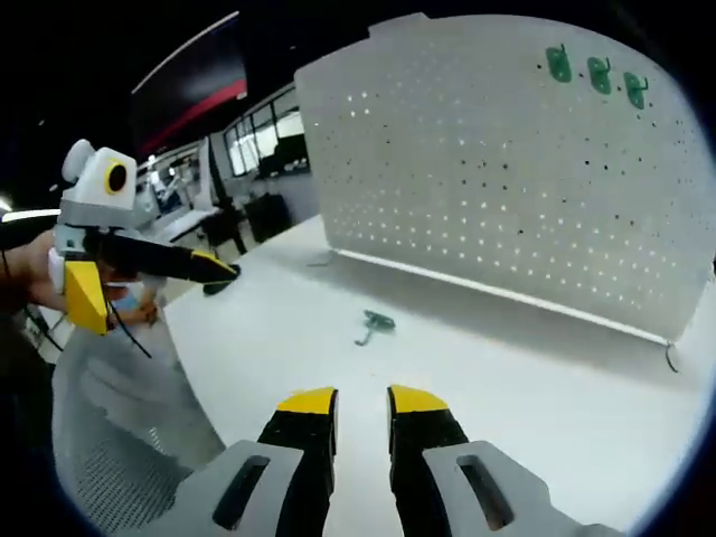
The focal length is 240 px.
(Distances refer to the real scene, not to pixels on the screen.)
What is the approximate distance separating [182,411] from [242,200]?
4.91 meters

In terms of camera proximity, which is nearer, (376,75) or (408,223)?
(376,75)

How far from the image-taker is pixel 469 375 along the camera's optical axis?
8.34 inches

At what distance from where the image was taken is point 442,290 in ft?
1.09

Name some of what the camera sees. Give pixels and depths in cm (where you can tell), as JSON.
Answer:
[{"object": "loose green hook assembly", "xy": [374, 324], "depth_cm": 29.6}, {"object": "grey mesh chair", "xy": [112, 448]}, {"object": "white table", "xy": [537, 380], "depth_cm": 18.0}, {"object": "tall white pegboard plate", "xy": [503, 157], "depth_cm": 20.8}]

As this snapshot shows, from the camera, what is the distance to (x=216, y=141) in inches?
160.94

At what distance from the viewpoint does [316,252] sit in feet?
1.63

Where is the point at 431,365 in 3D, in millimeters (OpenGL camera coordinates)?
(73, -94, -232)

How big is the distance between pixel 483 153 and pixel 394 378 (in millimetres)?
269

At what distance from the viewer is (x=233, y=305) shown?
1.238 feet

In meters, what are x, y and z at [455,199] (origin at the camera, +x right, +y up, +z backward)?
(0.120, 0.099, -0.276)

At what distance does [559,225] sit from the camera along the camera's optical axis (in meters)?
0.20

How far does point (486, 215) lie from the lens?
0.855ft

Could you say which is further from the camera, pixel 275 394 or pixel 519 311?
pixel 519 311

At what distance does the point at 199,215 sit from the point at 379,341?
75.9 cm

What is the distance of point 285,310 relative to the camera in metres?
0.35

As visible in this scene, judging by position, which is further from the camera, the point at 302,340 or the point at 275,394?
the point at 302,340

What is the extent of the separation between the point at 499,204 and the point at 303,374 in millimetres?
304
